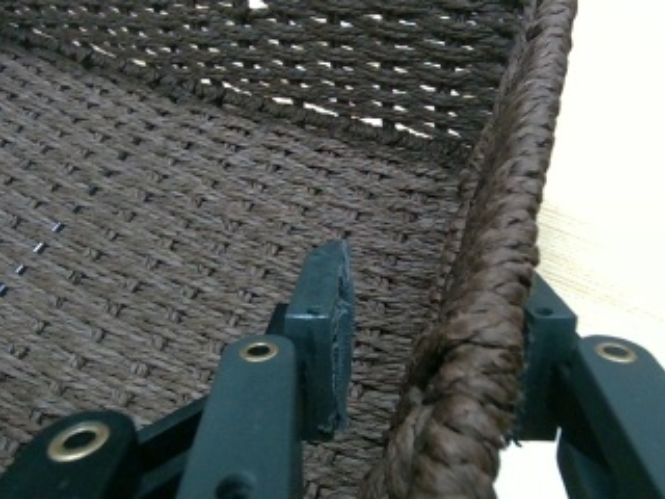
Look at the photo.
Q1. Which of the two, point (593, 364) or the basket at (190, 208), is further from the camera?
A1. The basket at (190, 208)

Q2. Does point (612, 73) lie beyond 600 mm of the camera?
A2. No

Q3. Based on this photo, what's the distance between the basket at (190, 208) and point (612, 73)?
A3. Roughly 258 mm

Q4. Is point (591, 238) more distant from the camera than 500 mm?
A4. No

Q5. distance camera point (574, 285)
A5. Roughly 188 mm

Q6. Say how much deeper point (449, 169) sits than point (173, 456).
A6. Roughly 148 mm

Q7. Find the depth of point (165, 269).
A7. Roughly 194 mm

